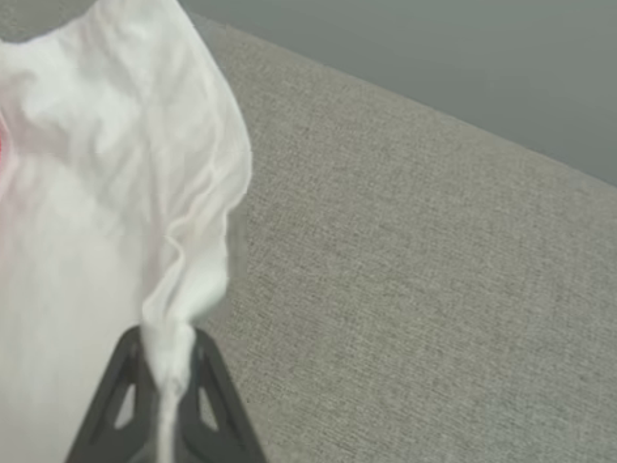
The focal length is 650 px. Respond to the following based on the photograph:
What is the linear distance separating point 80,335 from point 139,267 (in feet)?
0.059

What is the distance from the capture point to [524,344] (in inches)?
11.29

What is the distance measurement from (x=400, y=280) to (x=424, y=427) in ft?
0.201

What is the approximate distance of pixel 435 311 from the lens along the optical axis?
0.280 meters

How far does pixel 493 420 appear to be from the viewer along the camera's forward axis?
0.262 metres

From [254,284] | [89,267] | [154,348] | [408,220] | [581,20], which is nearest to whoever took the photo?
[154,348]

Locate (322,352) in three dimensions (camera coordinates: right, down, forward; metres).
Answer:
(0.005, 0.046, 0.251)

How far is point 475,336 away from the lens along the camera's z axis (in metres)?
0.280

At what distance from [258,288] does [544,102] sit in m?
0.352

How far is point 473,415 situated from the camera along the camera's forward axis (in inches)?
10.23

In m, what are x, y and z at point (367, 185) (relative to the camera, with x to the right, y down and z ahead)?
(0.025, -0.020, 0.309)

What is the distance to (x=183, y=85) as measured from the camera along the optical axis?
0.140 metres

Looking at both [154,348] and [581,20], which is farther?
[581,20]

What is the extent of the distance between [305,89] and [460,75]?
0.233 meters

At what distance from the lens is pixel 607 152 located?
1.798ft

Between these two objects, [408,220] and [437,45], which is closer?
[408,220]

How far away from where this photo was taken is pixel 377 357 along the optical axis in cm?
25.8

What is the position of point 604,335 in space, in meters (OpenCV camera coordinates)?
(0.121, 0.045, 0.304)

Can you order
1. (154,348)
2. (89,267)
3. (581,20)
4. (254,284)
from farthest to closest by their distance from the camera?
(581,20) → (254,284) → (89,267) → (154,348)

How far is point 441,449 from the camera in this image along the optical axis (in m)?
0.248

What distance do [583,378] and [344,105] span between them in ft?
0.530

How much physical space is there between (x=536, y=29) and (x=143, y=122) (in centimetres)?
41.5
